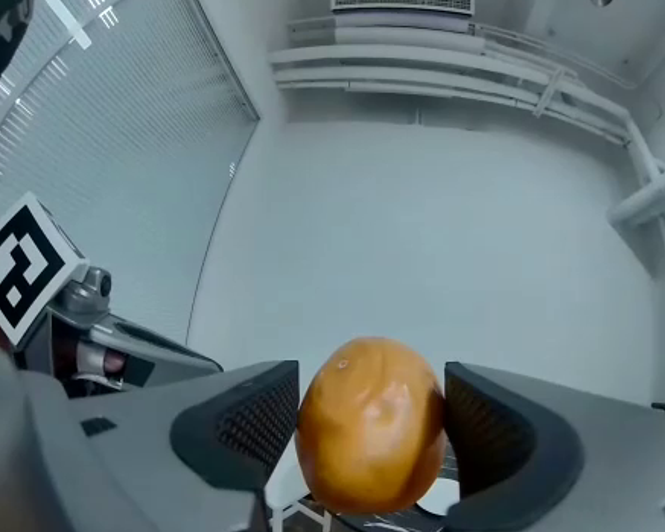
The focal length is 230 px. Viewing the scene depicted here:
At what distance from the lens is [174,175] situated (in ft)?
3.251

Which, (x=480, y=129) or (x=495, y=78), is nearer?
(x=495, y=78)

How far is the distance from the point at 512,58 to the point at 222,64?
1.871 metres

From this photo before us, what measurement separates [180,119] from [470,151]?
6.016 ft

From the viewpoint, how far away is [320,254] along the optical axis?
1.425 meters

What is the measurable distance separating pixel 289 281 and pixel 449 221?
41.96 inches

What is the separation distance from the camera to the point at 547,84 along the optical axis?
870 millimetres

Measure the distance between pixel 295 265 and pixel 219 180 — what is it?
0.693 m

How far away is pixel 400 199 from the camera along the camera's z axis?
1404mm

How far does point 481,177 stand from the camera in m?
1.316

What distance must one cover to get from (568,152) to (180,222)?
284.6 cm

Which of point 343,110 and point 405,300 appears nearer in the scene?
point 405,300

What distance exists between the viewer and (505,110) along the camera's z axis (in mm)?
1414

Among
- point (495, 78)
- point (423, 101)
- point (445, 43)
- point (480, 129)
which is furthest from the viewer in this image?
point (423, 101)

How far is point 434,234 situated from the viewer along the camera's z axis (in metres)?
1.296

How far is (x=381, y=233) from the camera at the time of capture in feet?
4.509

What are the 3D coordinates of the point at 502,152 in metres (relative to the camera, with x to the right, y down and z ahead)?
(1.268, -0.867, 1.324)

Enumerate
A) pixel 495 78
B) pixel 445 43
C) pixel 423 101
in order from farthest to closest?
pixel 423 101
pixel 495 78
pixel 445 43

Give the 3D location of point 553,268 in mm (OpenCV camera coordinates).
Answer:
(1387, 36, 1059)

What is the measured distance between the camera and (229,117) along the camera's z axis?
4.028ft

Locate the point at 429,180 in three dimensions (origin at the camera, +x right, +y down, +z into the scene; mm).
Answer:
(647, -585, 1395)

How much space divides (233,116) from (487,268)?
1828 millimetres

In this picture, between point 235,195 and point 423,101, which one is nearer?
point 235,195
